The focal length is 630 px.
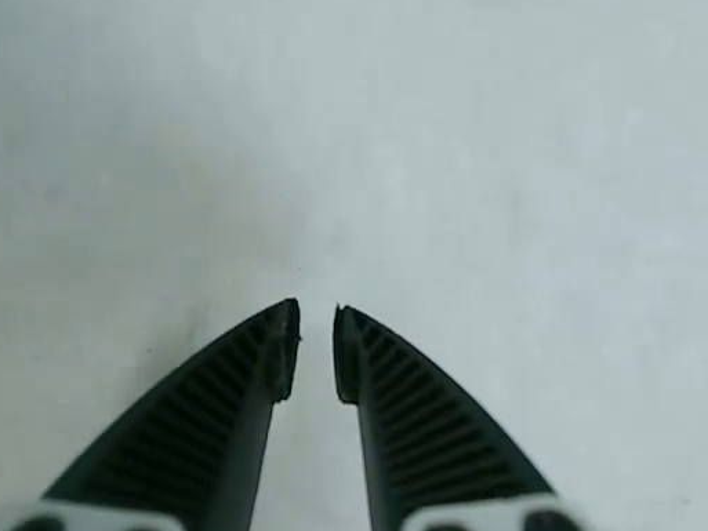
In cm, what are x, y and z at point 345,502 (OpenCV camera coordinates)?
(-0.2, 6.2, 16.7)

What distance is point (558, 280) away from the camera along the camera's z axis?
149mm

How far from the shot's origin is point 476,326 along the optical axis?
15.2 centimetres

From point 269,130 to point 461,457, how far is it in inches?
3.20

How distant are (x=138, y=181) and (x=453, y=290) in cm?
7.8

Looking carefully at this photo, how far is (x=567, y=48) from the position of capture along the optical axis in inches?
5.29

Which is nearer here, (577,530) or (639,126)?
(577,530)

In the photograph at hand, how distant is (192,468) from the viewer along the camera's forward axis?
9.1cm

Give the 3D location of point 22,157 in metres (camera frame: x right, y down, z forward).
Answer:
(-0.076, -0.025, 0.140)

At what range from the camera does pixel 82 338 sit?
0.153m

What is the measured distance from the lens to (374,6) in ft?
0.431

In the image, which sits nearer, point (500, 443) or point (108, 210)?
point (500, 443)

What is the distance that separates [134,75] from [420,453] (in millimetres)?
99

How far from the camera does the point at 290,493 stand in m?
0.166

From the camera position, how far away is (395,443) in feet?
0.322

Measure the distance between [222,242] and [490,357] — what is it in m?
0.070

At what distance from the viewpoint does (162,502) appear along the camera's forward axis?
0.278 ft

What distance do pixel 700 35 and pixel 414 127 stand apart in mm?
62

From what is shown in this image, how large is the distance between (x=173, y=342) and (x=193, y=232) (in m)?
0.029

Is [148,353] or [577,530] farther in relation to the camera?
[148,353]

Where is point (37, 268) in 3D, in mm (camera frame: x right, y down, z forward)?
(-76, 1, 148)
